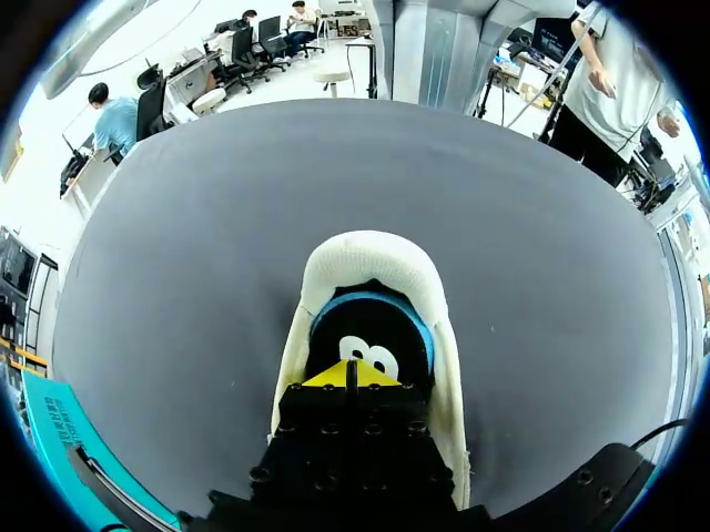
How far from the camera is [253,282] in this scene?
194mm

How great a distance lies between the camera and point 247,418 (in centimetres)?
14.6

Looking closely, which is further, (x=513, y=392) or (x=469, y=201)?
(x=469, y=201)

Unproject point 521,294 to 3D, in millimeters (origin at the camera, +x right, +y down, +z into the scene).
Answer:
(155, 21, 174)

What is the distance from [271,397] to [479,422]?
163 millimetres

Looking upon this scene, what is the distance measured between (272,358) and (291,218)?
0.426 feet

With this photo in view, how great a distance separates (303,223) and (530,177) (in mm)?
305

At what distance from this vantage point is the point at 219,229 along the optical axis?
221 mm

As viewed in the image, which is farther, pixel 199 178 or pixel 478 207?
pixel 199 178

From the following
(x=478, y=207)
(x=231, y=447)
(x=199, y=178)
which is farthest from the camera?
(x=199, y=178)

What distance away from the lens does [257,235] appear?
0.213 m

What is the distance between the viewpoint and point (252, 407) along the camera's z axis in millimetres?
150

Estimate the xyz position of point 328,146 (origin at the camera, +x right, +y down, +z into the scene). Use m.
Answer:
(-0.030, -0.156, 0.262)

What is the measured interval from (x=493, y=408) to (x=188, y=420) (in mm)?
264

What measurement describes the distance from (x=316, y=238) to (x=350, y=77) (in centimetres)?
167.7

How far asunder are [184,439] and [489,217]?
0.376 meters

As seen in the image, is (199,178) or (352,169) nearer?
(352,169)

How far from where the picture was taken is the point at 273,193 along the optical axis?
9.24 inches

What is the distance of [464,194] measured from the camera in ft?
0.727

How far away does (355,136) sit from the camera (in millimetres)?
269

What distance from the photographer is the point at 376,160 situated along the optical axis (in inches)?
9.74

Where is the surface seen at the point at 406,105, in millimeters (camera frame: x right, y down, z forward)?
(88, -272, 306)

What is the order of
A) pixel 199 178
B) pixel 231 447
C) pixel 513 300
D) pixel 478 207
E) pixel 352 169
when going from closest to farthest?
pixel 231 447 → pixel 513 300 → pixel 478 207 → pixel 352 169 → pixel 199 178
